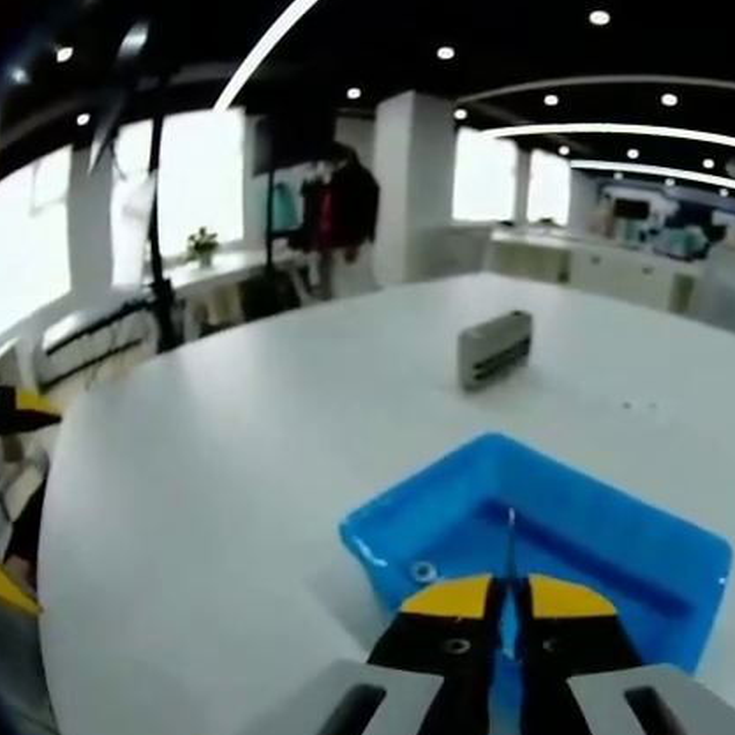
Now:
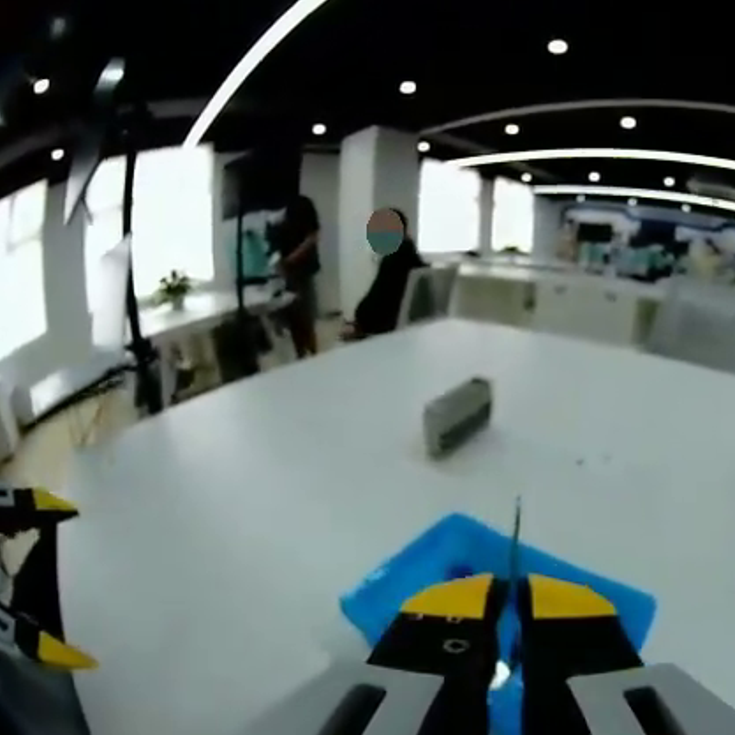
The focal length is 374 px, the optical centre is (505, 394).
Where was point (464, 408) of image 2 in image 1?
[502, 339]
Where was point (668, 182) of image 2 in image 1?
[707, 164]
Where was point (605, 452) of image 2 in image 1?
[649, 399]
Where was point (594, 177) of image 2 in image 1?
[633, 154]
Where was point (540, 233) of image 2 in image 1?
[576, 207]
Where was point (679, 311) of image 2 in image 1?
[716, 289]
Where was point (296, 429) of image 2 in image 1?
[319, 360]
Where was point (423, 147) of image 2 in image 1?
[460, 115]
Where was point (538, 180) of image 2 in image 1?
[575, 154]
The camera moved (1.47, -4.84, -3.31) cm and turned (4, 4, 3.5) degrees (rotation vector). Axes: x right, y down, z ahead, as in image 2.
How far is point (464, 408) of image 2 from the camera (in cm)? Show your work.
In image 1: (502, 339)
Lens distortion: small
Without the rotation = (502, 339) rotated by (-4, -4, -3.5) degrees = (473, 366)
Disparity in y = 366 - 408 = -42 px
Pixels from centre = 366 - 394 = -28 px
Depth = (focal length * move down - pixels from centre * move ahead) / disparity = (374 * (-4.84) - (-28) * (-3.31)) / (-42) = (-1810.16 - 92.68) / (-42) = -1902.84 / (-42) = 45.3 cm
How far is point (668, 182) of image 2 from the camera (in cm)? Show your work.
In image 1: (707, 164)
Lens distortion: too large to triangulate
Depth ~ 463.0 cm
